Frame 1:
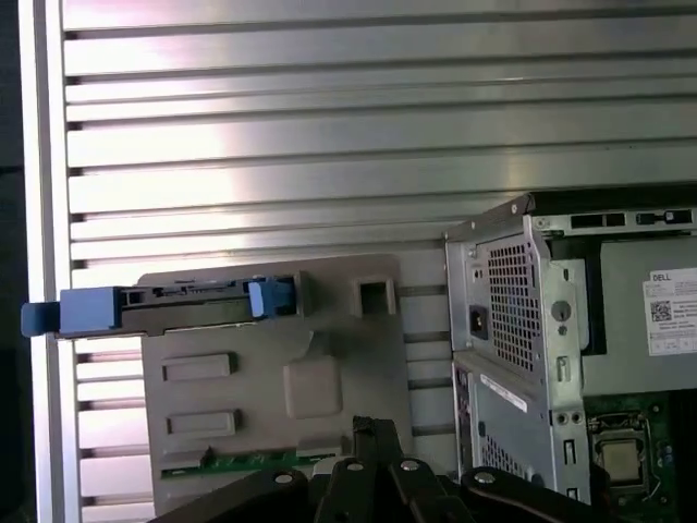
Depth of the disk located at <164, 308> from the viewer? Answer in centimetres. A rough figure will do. 21 cm.
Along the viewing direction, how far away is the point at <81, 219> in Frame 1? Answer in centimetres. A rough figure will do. 37 cm.
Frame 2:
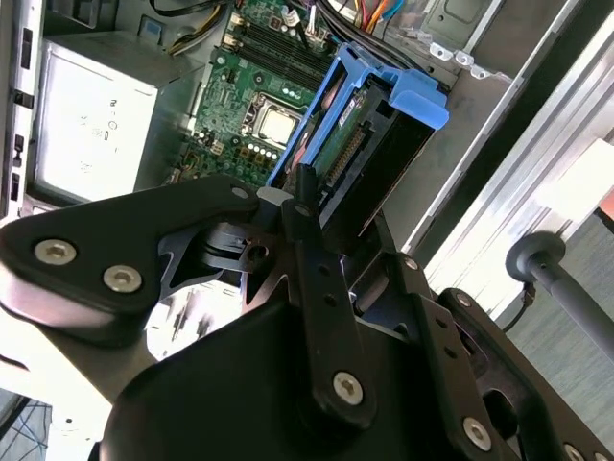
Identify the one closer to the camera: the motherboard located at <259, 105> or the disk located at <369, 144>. The disk.
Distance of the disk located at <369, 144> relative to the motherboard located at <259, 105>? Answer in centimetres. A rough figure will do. 32 cm.
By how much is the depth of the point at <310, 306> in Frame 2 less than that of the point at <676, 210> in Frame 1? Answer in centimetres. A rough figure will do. 13 cm.
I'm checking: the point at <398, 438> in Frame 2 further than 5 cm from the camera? Yes.
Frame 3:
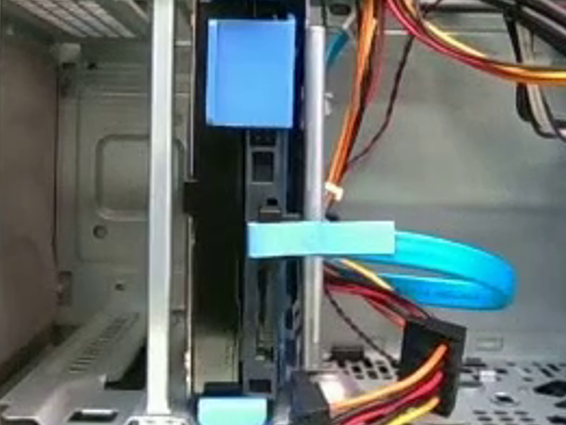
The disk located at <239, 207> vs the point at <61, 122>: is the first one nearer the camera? Yes.
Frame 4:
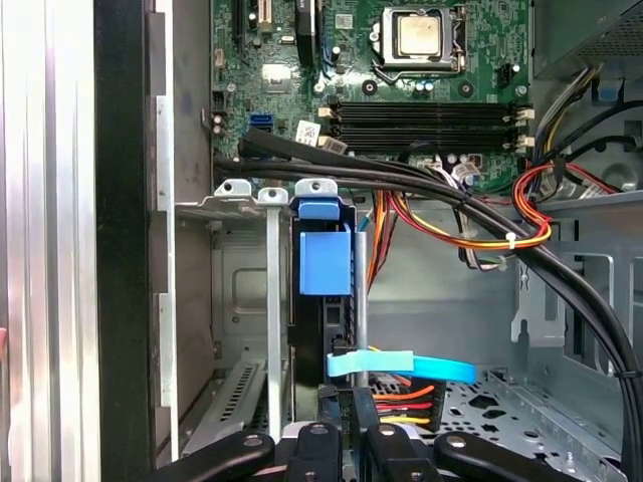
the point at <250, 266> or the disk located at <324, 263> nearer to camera The disk located at <324, 263>.
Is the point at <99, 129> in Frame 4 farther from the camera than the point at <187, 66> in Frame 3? No.
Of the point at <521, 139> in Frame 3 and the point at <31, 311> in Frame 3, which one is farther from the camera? The point at <521, 139> in Frame 3.
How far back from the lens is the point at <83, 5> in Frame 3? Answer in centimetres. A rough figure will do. 26 cm.
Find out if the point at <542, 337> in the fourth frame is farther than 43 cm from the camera No.
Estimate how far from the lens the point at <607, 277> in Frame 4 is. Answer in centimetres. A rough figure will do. 24 cm.
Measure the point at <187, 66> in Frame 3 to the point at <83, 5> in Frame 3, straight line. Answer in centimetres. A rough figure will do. 6 cm.
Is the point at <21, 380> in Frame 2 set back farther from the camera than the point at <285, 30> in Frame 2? No.
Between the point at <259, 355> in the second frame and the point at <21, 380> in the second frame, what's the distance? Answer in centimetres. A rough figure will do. 5 cm.
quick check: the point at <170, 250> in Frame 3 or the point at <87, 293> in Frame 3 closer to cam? The point at <170, 250> in Frame 3.
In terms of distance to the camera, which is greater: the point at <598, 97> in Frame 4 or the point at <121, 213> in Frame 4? The point at <598, 97> in Frame 4.
